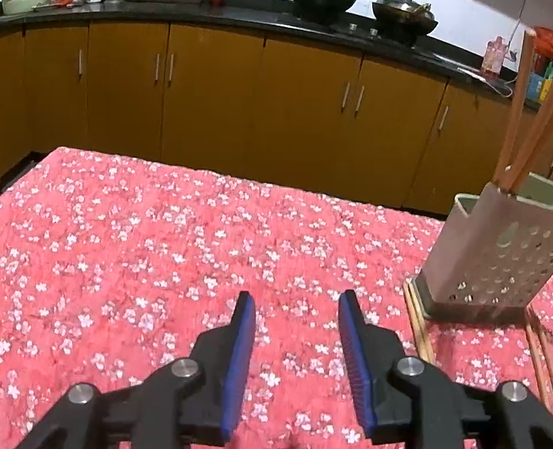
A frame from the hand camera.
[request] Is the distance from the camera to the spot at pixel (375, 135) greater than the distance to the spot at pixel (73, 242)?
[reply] Yes
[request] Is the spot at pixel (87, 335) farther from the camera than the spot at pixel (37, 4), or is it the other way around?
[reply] The spot at pixel (37, 4)
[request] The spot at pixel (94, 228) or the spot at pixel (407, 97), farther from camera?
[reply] The spot at pixel (407, 97)
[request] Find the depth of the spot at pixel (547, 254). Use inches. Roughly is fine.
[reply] 10 inches
